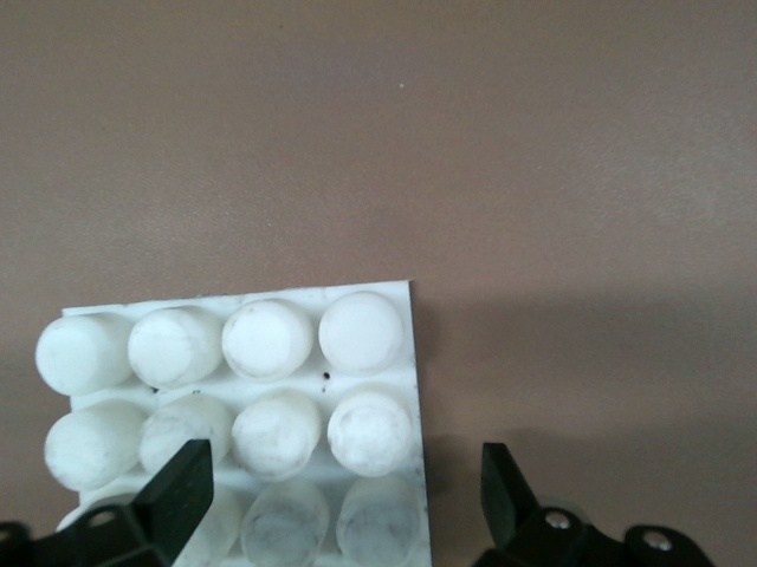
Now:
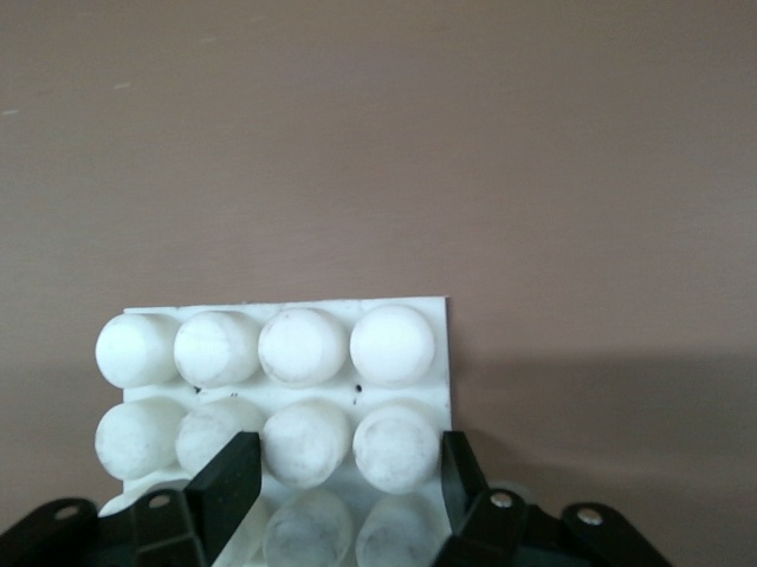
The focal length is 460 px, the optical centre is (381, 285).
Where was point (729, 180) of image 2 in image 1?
[9, 232]
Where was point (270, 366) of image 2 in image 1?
moved
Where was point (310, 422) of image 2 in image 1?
moved
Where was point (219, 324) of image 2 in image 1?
moved
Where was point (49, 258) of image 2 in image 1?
out of view
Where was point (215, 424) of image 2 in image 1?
moved
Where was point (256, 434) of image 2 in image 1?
moved
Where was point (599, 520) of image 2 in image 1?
on the gripper
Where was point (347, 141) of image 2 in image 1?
out of view
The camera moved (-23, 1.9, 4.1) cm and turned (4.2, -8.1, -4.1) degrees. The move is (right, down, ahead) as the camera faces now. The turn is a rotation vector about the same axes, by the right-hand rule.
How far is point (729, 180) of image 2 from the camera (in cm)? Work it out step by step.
Same point in image 1: (9, 232)
Lens distortion: small
Corrected for the turn = (9, 232) rotated by (-4.2, 8.1, 4.1) degrees = (111, 248)
Parallax in x = 111 - 729 = -618 px
Pixels from centre = 111 - 381 = -270 px
Depth = (focal length * move right - pixels from centre * move ahead) / parallax = (460 * (-23) - (-270) * 4.1) / (-618) = (-10580 - (-1107)) / (-618) = -9473 / (-618) = 15.3 cm
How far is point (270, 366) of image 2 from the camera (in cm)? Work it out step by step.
Same point in image 1: it moved, so can't triangulate
Depth by eye ~ 14.9 cm
